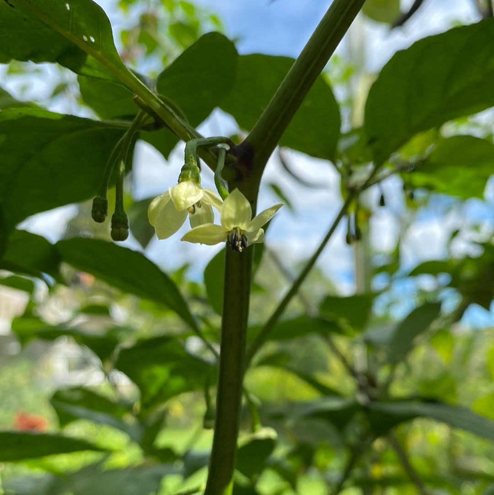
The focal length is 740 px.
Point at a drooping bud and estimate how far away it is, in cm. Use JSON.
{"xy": [120, 226], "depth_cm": 19.1}
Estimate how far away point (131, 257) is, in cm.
22.9
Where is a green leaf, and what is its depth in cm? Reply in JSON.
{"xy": [126, 272], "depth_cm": 23.6}
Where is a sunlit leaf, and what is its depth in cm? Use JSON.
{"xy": [307, 118], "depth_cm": 24.2}
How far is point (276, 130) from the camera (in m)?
0.19
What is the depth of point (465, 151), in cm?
27.1
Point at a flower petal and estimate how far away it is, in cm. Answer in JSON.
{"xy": [206, 234], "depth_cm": 17.9}
